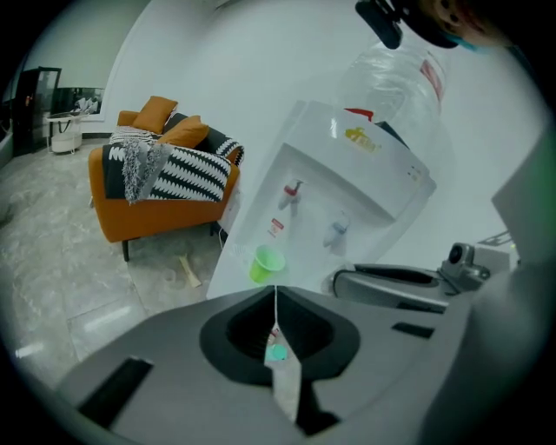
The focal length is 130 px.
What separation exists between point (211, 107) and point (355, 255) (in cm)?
127.4

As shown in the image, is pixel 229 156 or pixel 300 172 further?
pixel 229 156

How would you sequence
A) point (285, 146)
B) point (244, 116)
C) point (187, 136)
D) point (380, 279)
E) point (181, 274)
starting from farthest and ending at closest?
point (244, 116)
point (181, 274)
point (187, 136)
point (285, 146)
point (380, 279)

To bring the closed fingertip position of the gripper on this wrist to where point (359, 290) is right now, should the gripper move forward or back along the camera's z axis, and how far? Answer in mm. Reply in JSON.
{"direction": "back", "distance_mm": 26}

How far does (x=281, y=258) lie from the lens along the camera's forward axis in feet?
1.022

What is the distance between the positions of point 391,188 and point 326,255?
17.7cm

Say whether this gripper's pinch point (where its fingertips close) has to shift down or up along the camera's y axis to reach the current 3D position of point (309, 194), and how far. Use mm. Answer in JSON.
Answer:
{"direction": "up", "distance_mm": 111}

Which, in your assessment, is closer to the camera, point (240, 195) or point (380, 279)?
point (380, 279)

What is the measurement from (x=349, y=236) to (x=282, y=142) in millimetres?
224

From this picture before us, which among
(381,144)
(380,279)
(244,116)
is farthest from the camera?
(244,116)

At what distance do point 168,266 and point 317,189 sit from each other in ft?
2.573

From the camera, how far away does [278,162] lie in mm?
249

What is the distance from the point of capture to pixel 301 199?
27.3cm

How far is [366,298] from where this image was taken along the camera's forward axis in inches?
3.12

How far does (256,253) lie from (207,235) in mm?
755

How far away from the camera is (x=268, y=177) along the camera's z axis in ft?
0.881

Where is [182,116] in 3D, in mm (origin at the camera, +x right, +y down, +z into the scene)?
(-953, -1066, 913)

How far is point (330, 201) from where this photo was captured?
9.18 inches

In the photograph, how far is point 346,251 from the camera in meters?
0.243

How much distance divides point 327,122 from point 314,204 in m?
0.154

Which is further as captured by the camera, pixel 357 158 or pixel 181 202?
pixel 181 202

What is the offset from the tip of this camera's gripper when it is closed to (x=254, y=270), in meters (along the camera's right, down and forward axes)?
(-0.063, 0.057, 0.181)

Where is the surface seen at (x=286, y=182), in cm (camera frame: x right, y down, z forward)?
(1.8, -8.4, 26.9)

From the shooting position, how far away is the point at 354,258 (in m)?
0.236

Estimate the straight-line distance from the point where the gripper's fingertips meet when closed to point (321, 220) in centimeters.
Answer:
17.9

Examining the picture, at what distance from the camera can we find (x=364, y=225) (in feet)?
0.698

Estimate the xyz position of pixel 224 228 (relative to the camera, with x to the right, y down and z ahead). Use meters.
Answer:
(-0.372, 0.037, 0.880)
